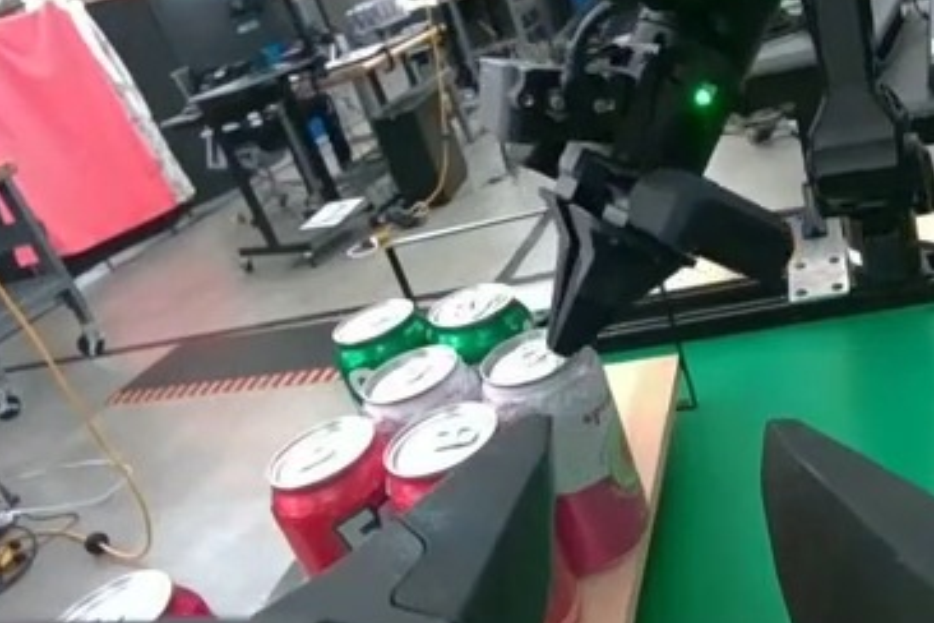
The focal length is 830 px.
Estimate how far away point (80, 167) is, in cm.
494.0
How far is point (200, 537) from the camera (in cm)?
228.7
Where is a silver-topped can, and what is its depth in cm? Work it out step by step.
Location: (427, 379)
Edges: (362, 406), (467, 366)
Span in pixels = sqrt((467 - 362)^2 + (406 - 366)^2) = 112 px
True span: about 5.8 cm
Distance = focal length * true span / span in pixels = 830 * 5.8 / 112 = 43.0 cm
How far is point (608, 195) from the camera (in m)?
0.374
